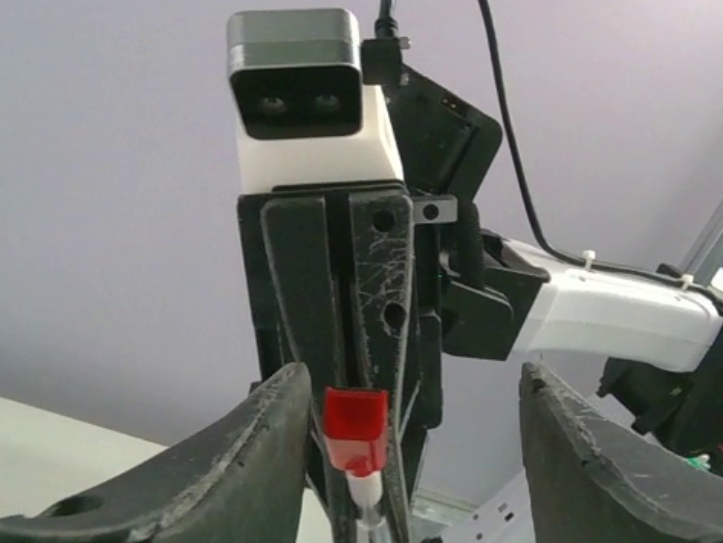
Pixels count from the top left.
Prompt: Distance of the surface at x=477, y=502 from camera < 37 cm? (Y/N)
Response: N

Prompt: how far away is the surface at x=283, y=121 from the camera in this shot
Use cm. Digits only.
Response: 23.2

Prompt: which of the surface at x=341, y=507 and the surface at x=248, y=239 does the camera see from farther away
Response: surface at x=248, y=239

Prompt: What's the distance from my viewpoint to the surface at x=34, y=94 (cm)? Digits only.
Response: 66.8

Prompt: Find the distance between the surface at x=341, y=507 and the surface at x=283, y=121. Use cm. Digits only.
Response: 12.9

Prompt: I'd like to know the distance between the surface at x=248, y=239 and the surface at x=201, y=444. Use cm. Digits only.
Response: 14.4

